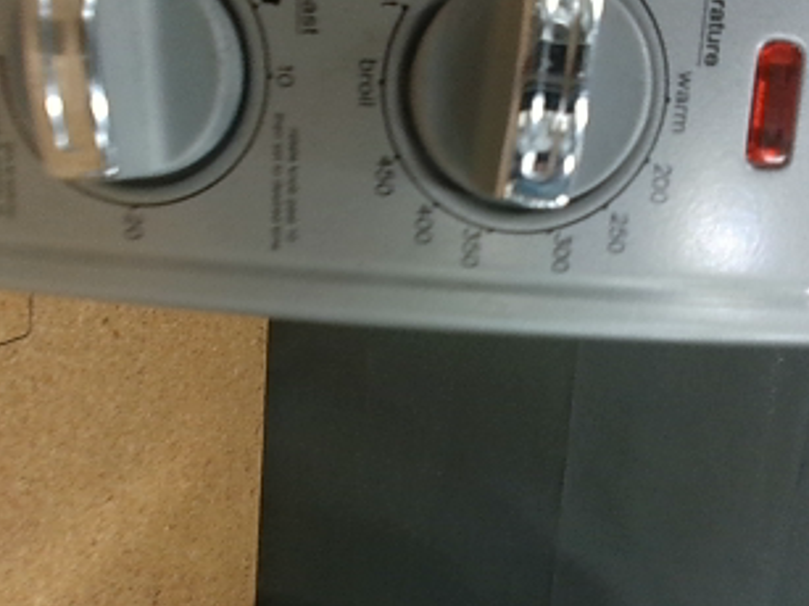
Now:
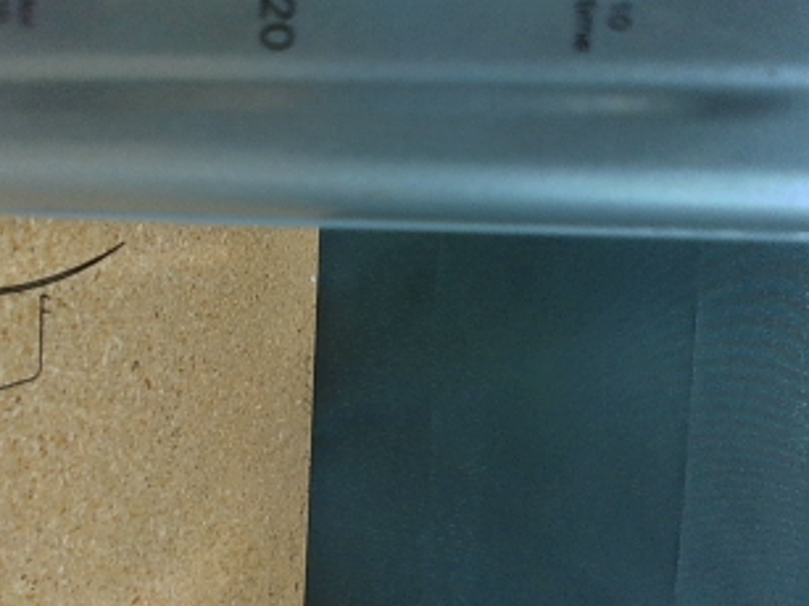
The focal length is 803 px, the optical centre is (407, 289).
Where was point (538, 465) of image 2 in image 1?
[454, 399]
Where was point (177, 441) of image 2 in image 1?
[143, 377]
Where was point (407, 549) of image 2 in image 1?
[345, 464]
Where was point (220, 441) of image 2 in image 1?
[180, 376]
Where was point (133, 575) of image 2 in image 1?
[107, 479]
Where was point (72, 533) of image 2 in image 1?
[58, 447]
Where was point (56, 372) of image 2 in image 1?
[43, 330]
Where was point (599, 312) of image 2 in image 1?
hidden
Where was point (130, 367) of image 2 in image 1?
[101, 322]
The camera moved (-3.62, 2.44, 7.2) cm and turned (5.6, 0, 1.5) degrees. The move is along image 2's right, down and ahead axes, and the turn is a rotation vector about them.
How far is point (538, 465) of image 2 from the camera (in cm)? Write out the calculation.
In image 1: (454, 399)
Lens distortion: small
With the camera's turn undone = (454, 399) rotated by (-5.6, 0, -1.5) degrees = (459, 479)
Shift in x = 459 − 538 = -79 px
Pixels from centre = 459 − 407 = 52 px
Depth = (focal length × move right − pixels from centre × move ahead) ÷ shift = (803 × (-3.62) − 52 × 7.2) ÷ (-79) = (-2906.86 − 374.4) ÷ (-79) = -3281.26 ÷ (-79) = 41.5 cm
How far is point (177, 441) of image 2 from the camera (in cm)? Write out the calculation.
In image 1: (143, 377)
Lens distortion: small
With the camera's turn undone = (143, 377) rotated by (-5.6, 0, -1.5) degrees = (142, 465)
Shift in x = 142 − 177 = -35 px
Pixels from centre = 142 − 407 = -265 px
Depth = (focal length × move right − pixels from centre × move ahead) ÷ shift = (803 × (-3.62) − (-265) × 7.2) ÷ (-35) = (-2906.86 − (-1908)) ÷ (-35) = -998.86 ÷ (-35) = 28.5 cm
